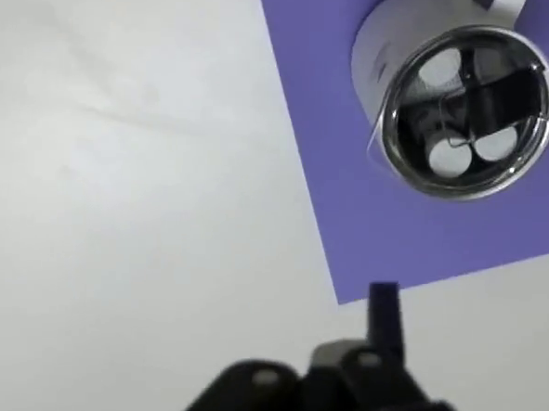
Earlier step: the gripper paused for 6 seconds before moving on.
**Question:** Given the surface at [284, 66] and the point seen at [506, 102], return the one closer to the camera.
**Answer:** point seen at [506, 102]

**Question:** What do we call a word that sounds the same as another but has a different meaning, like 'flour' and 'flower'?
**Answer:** It is called a homophone.

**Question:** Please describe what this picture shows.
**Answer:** A light-coloured container with a shiny round rim and dark and white items inside sits on a purple sheet, with a blurry dark gripper at the bottom edge.

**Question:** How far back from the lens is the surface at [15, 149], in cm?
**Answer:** 41.7

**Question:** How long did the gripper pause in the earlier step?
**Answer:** 6 seconds

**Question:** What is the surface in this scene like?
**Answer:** It is a plain white surface with a purple sheet lying on it.

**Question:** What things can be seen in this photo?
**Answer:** A light-coloured mug-like container, a purple sheet, a white surface and a dark gripper

